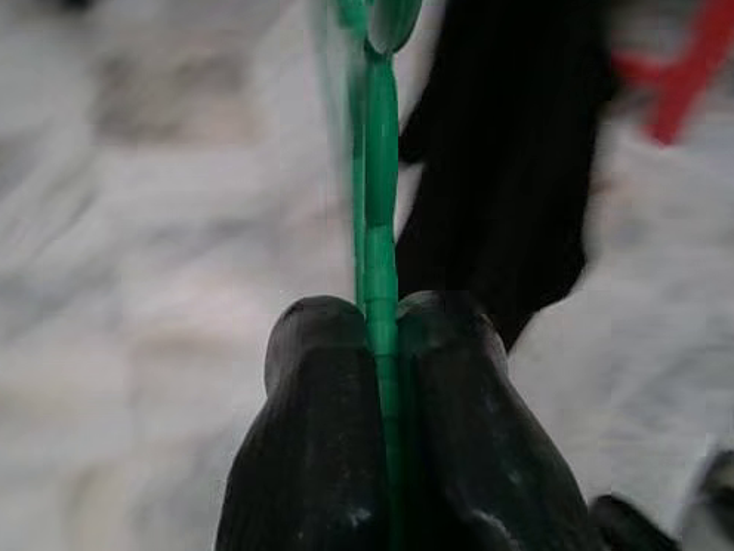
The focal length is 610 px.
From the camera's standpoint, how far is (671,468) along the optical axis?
81.9 centimetres

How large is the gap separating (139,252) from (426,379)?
933 millimetres

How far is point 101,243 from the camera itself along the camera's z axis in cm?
92.9

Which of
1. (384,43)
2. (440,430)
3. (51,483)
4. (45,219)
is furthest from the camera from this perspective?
(45,219)

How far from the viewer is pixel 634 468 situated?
2.680 feet

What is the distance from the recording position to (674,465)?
2.694 feet

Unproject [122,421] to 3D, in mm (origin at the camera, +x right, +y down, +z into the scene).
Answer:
(-345, 206, 816)

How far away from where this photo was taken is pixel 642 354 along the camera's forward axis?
895mm

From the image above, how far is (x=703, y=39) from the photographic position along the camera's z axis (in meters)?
0.980

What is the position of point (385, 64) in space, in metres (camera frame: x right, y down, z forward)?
(0.003, -0.035, 0.100)

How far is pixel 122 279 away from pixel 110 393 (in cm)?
17.9

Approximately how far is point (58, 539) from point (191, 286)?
391 millimetres

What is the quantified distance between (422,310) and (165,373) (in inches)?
32.62

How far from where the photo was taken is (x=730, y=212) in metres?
1.025

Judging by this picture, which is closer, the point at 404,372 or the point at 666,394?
the point at 404,372

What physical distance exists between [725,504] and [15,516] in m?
0.823

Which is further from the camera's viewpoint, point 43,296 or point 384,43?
point 43,296

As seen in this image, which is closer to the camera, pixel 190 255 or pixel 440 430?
pixel 440 430

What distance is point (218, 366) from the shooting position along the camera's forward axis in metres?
0.854

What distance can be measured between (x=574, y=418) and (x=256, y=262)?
52.1 centimetres

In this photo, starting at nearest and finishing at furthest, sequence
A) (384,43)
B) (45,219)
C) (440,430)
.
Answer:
1. (440,430)
2. (384,43)
3. (45,219)

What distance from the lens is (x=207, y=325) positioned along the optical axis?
879 mm

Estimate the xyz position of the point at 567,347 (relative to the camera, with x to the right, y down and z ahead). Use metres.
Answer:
(0.298, 0.108, 0.902)
